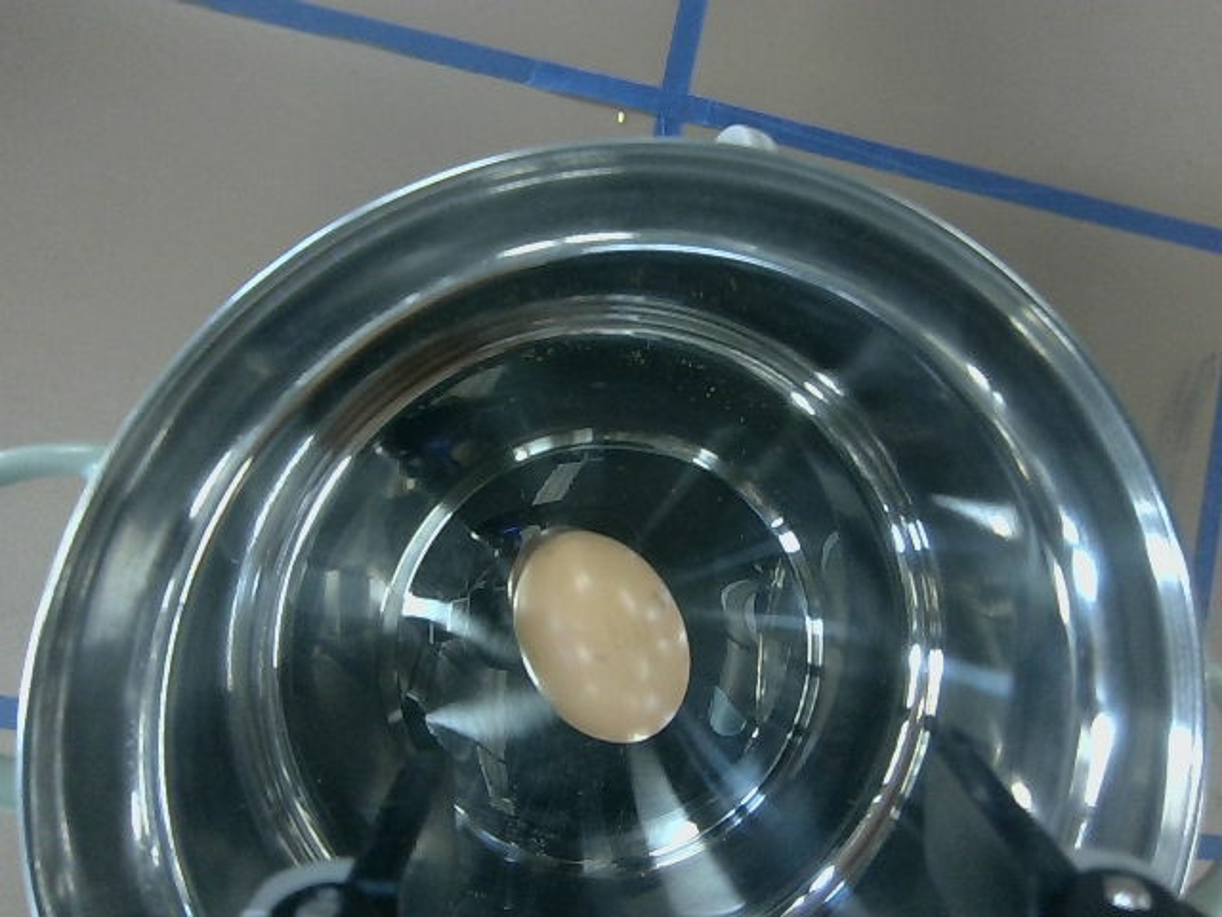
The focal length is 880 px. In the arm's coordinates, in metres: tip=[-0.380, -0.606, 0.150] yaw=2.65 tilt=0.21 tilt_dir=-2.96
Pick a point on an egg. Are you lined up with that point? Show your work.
Egg: at (600, 631)
Spot straight below the gripper: (619, 687)
Gap right in the picture ≈ -0.005 m
Gap up in the picture ≈ 0.014 m
Picture right, in the arm's axes = (cos(yaw), sin(yaw)) = (cos(2.65), sin(2.65)) = (-0.882, 0.472)
Picture up, in the arm's axes = (-sin(yaw), cos(yaw)) = (-0.472, -0.882)
Move = gap right · picture right + gap up · picture up = -0.005 · (-0.882, 0.472) + 0.014 · (-0.472, -0.882) = (-0.002, -0.015) m
Target = tip + move = (-0.380, -0.606) + (-0.002, -0.015) = (-0.382, -0.621) m
Length of the move = √((-0.002)² + (-0.015)²) = 0.015 m
Lined up (within 0.02 m)? 0.015 < 0.02, so yes
